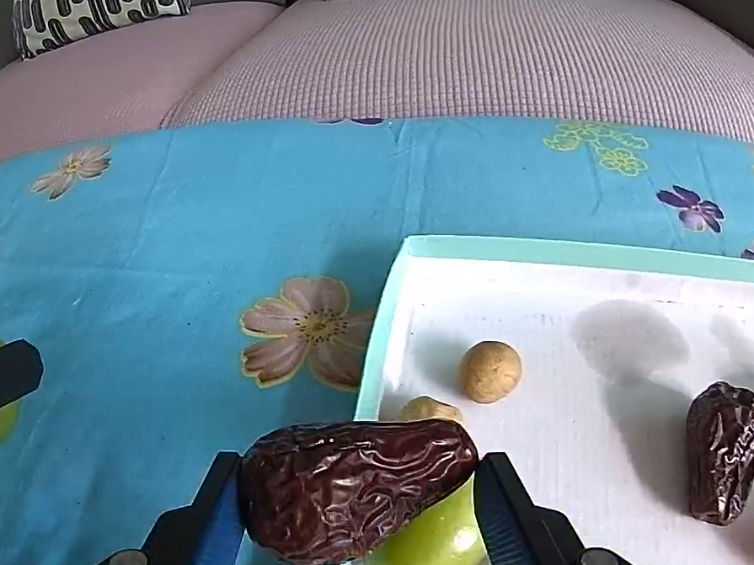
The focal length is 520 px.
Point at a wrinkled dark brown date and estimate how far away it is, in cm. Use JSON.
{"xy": [324, 495], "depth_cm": 10.3}
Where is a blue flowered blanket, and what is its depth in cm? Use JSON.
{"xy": [193, 282], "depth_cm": 28.9}
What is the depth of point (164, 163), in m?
0.375
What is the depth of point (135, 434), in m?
0.226
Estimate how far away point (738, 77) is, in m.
0.383
